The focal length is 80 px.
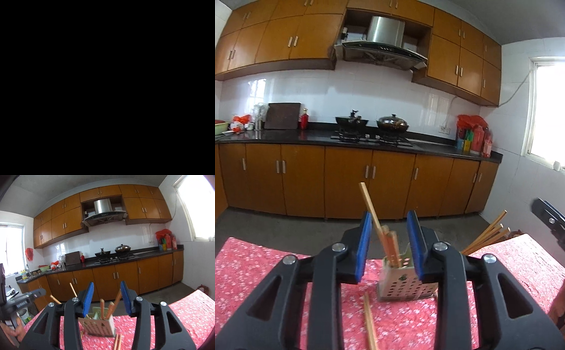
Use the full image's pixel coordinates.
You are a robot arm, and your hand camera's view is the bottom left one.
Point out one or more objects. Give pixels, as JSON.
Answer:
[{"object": "bucket", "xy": [24, 315]}]

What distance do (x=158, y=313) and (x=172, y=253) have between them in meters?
1.671

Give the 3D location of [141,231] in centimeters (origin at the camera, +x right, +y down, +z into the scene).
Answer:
(79.9, -71.3, 172.5)

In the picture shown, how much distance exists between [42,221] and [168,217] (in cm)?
306.5

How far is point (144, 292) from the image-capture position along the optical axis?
54.23 inches

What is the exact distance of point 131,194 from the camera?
4.140 feet

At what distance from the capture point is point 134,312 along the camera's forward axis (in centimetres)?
6.7

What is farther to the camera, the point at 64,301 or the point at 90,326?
the point at 64,301

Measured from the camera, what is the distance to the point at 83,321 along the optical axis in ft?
0.788

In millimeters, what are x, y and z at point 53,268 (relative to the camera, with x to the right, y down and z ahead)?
(-1358, 149, 1772)

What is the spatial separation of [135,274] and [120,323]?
3.553 feet

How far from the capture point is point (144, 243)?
176.0 cm

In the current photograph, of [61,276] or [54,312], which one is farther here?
[61,276]

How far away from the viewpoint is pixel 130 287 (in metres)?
1.368

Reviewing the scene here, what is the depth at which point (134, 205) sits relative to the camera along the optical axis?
4.292 ft

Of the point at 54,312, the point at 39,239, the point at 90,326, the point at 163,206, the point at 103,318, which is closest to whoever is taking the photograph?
the point at 54,312

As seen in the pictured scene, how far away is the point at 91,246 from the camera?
1850 mm

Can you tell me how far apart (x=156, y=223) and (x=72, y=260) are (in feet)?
7.434
